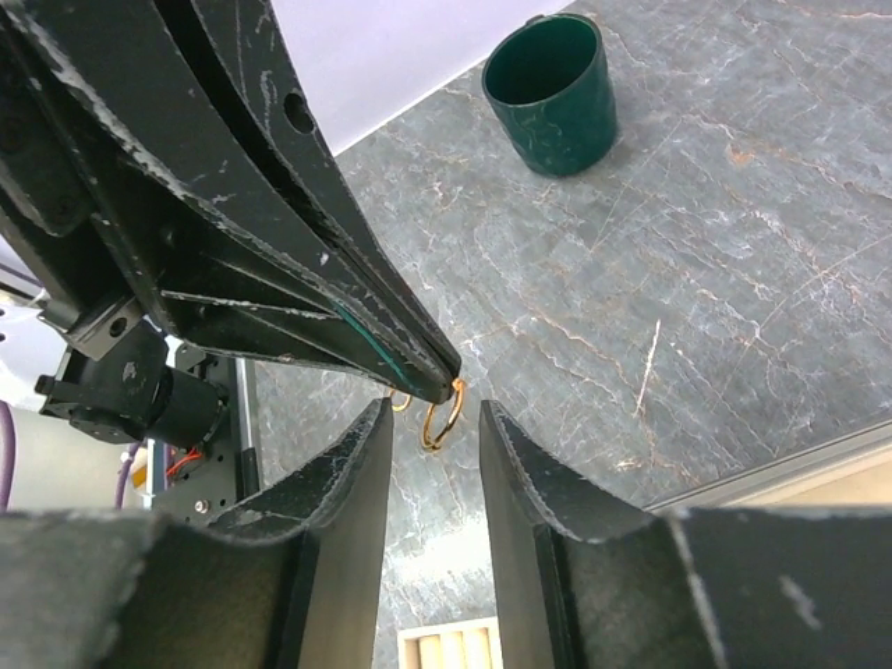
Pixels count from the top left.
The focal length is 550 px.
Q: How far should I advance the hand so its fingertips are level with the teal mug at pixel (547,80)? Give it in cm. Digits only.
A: 36
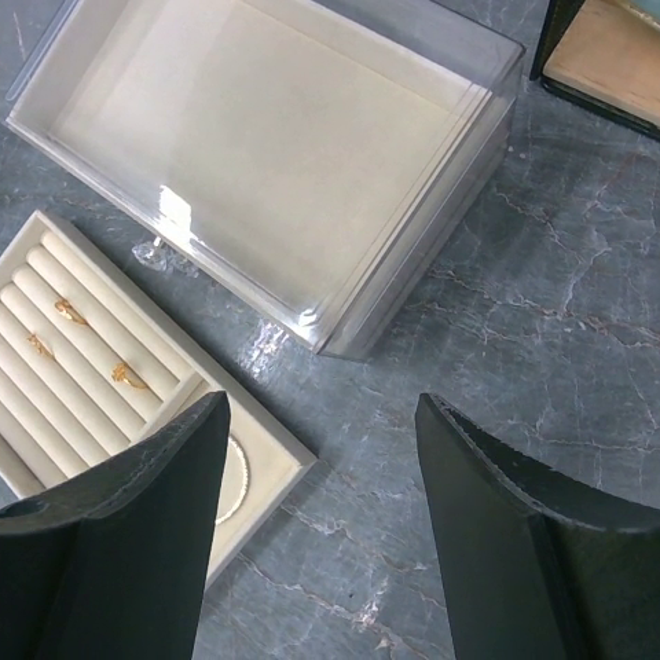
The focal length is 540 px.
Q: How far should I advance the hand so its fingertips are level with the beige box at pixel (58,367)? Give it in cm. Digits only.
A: 12
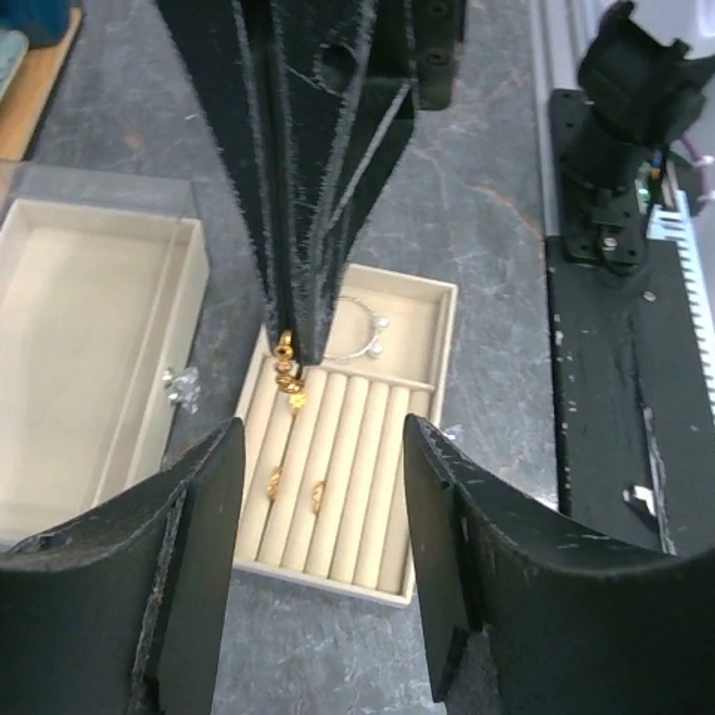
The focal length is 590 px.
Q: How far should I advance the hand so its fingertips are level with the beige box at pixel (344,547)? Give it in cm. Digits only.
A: 6
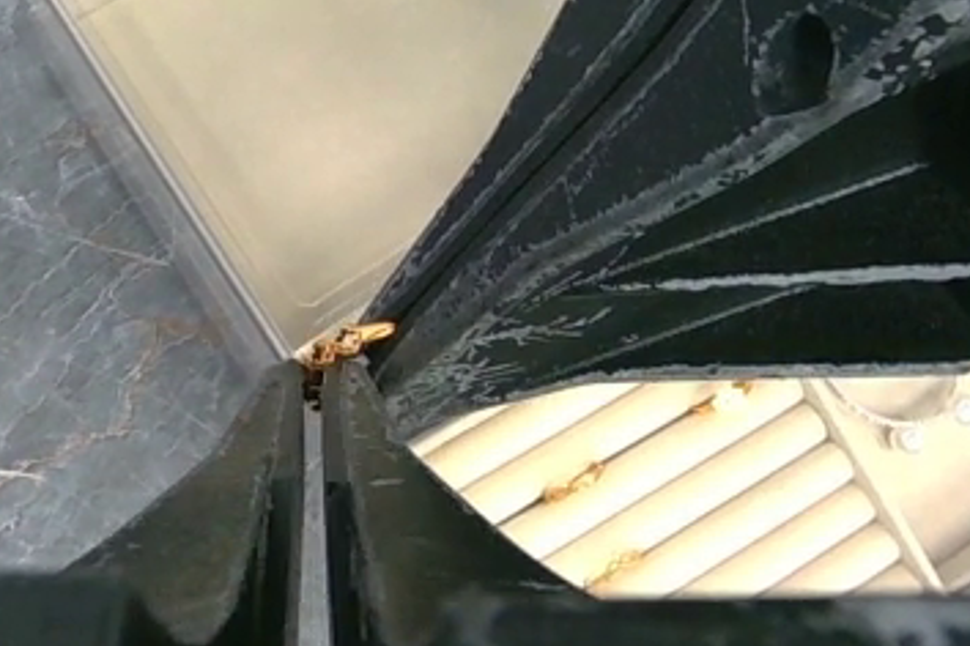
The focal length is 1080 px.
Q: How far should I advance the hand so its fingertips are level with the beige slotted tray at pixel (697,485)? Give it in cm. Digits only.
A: 8
